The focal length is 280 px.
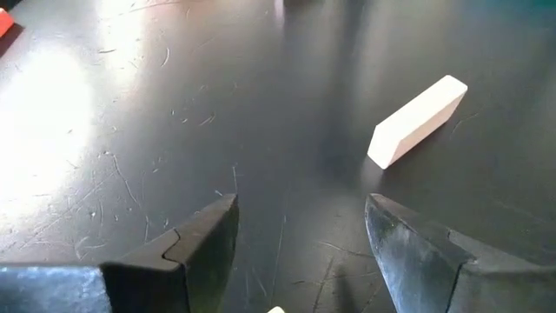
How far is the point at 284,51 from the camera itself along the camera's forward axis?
0.760 ft

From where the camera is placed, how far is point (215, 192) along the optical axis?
0.17 metres

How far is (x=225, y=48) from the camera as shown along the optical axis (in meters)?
0.24

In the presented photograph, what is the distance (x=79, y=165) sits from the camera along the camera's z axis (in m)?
0.19

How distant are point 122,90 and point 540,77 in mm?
312

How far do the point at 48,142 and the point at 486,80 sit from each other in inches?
12.58

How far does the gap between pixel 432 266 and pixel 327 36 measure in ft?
0.70

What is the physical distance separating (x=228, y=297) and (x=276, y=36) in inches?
8.07

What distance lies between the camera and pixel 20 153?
198 millimetres

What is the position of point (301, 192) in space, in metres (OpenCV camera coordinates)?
(0.012, 0.020, 0.167)

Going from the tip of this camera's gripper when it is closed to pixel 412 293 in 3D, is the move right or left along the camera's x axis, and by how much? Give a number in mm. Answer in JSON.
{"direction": "right", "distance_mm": 26}

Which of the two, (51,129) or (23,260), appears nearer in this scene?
(23,260)

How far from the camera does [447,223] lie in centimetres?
15.1

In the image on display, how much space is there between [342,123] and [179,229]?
0.14 m

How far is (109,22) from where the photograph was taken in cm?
27.5

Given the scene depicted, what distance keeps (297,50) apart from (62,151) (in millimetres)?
190

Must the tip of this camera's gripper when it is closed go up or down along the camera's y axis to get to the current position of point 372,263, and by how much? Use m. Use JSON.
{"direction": "down", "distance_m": 0.035}

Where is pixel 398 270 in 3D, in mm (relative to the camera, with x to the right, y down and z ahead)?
(35, 33, 83)

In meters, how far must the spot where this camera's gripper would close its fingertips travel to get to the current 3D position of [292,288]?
0.06

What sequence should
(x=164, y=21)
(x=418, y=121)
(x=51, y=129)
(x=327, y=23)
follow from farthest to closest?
1. (x=164, y=21)
2. (x=327, y=23)
3. (x=51, y=129)
4. (x=418, y=121)

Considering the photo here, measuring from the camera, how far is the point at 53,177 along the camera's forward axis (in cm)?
18.6

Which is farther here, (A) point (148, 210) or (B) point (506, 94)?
(B) point (506, 94)

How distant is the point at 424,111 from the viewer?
0.15m

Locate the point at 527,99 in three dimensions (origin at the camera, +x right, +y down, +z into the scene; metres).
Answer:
(0.168, -0.040, 0.188)

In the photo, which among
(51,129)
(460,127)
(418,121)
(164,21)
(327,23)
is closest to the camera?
(418,121)

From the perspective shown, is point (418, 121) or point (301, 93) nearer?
point (418, 121)

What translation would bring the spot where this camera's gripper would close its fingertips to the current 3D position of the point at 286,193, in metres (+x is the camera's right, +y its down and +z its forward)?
(-0.006, 0.001, 0.058)
